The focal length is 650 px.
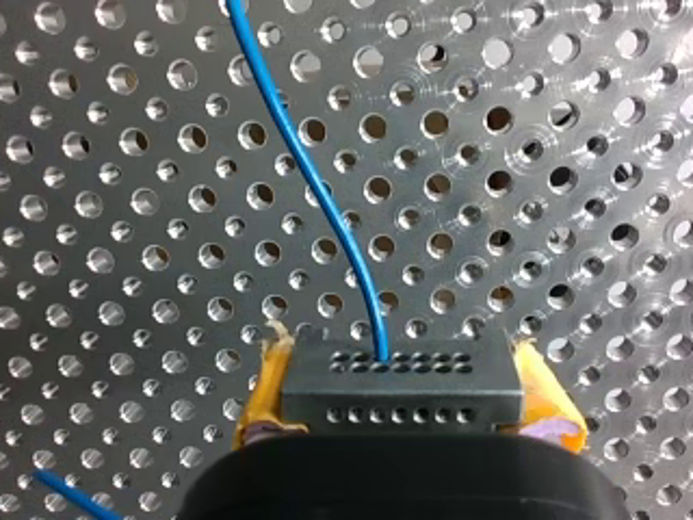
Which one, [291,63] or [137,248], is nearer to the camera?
[291,63]

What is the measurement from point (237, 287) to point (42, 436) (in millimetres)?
104

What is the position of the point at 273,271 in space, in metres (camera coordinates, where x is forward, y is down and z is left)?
(0.231, 0.004, 0.025)

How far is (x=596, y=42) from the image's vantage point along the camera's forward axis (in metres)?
0.196

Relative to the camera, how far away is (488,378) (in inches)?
3.96

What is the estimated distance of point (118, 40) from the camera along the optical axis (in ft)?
0.709

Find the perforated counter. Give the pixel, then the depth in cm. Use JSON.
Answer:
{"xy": [687, 217], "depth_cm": 20.6}

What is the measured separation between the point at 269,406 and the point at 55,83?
16.6 centimetres

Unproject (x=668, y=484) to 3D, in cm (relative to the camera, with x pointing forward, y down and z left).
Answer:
(23.3, 8.3, -11.9)

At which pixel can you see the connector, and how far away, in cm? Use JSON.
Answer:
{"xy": [401, 393], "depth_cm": 9.8}

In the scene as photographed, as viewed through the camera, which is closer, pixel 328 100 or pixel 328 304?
pixel 328 100

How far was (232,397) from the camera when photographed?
24.8cm

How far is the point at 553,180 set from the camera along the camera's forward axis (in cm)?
21.1

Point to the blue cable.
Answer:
(306, 170)

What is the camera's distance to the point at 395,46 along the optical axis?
205 mm

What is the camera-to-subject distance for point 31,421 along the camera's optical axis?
0.263m

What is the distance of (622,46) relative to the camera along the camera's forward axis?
0.195 metres

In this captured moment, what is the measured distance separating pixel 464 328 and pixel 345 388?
0.443ft

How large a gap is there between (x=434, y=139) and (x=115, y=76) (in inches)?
4.15
